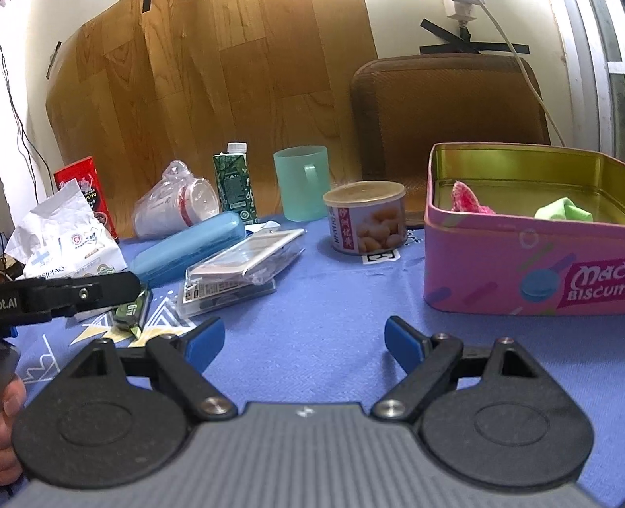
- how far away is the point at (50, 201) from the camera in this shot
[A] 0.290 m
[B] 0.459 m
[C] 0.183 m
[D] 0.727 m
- A
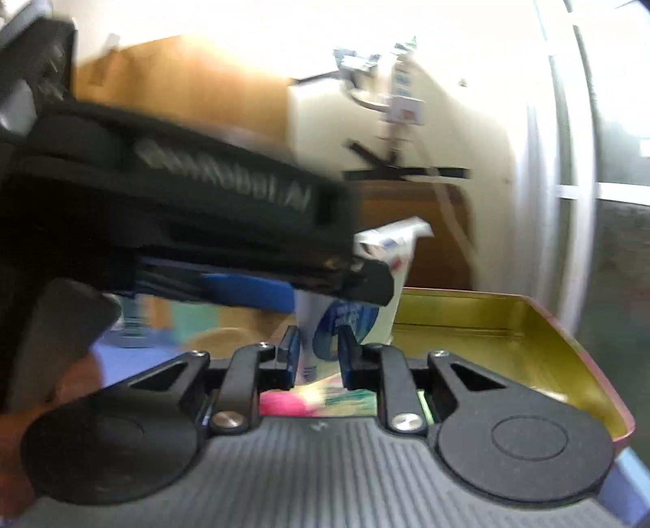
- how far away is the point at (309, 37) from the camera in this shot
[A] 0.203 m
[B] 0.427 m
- B
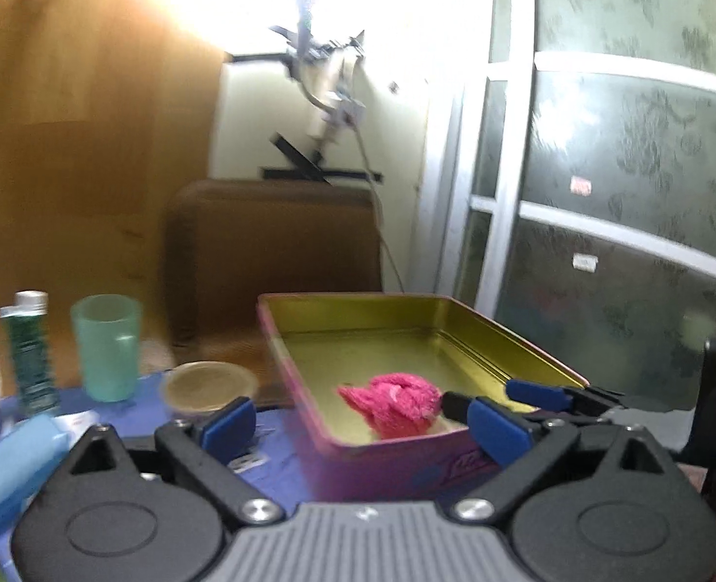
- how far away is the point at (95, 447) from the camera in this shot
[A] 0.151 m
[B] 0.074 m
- B
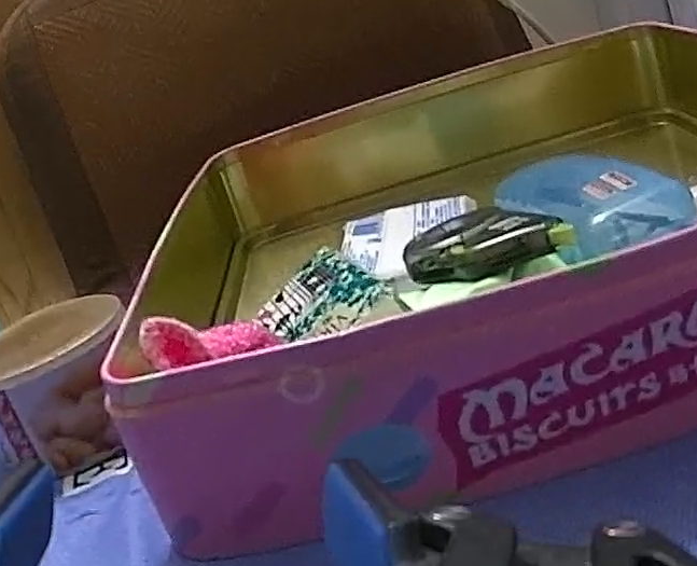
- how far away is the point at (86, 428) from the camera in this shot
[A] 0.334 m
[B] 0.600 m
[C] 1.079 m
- A
